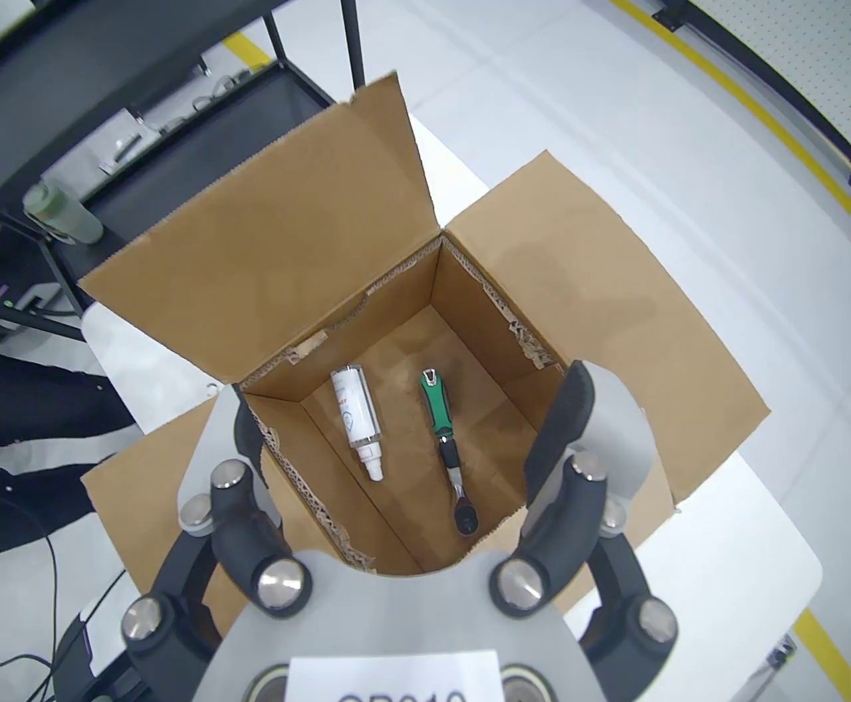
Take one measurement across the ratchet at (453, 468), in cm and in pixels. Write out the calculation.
Real size ≈ 19.4 cm
Edge pixels: (428, 368), (470, 535)
Size in pixels = √((470 - 428)² + (535 - 368)²) = 172 px
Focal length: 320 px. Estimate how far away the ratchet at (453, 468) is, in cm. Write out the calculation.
Distance = focal length × real size / size in pixels = 320 × 19.4 / 172 = 36.1 cm
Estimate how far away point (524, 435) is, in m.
0.411
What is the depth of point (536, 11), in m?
1.463
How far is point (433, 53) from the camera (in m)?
1.365
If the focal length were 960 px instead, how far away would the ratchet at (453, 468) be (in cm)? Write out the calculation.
Distance = focal length × real size / size in pixels = 960 × 19.4 / 172 = 108.3 cm
